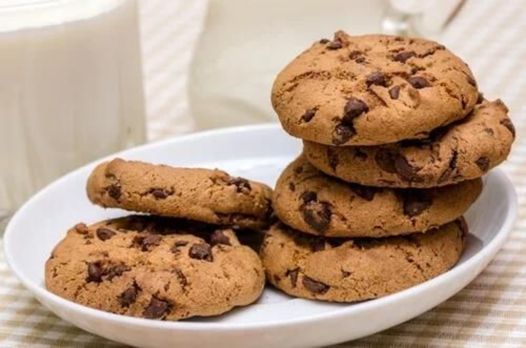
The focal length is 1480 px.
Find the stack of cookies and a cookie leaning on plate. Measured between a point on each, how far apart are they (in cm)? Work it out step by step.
Stack of cookies: at (378, 166), depth ~ 43.0 cm
Cookie leaning on plate: at (154, 268), depth ~ 42.5 cm
Difference across the image ~ 7.1 cm
Depth difference = 43.0 - 42.5 = 0.5 cm
Total distance = sqrt(difference across the image**2 + depth difference**2) = sqrt(7.1**2 + 0.5**2) = 7.1 cm
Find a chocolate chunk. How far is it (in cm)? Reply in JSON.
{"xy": [316, 214], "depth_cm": 43.9}
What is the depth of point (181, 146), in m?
0.53
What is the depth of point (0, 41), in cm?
50.1
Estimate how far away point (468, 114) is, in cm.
44.7
